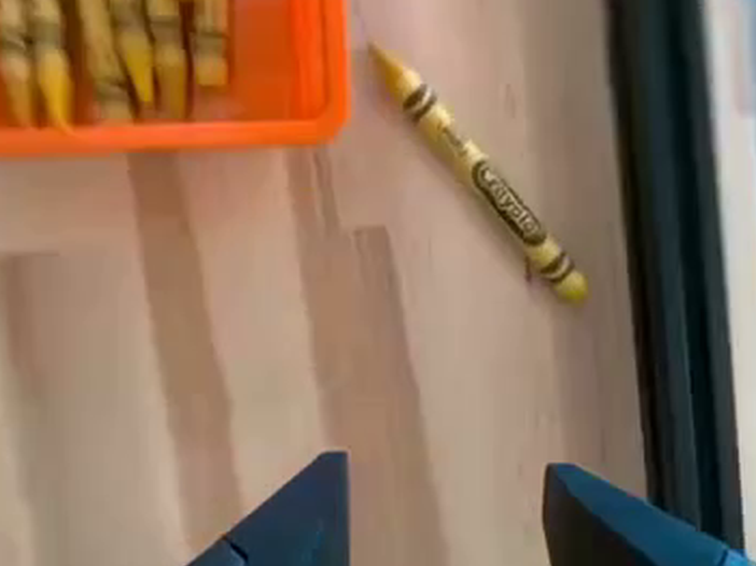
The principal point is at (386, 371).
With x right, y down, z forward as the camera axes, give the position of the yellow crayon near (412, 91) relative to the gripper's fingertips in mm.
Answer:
(-6, -98, 89)
